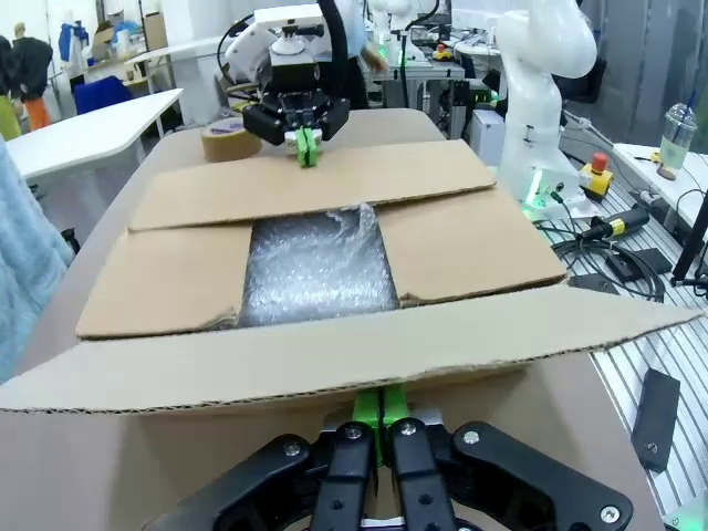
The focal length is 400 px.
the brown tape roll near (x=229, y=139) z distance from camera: 64.9 centimetres
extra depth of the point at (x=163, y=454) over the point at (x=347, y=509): 19.0 centimetres
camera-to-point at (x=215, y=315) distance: 24.6 centimetres
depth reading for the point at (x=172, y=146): 76.6 centimetres
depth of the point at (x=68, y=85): 404.4 centimetres
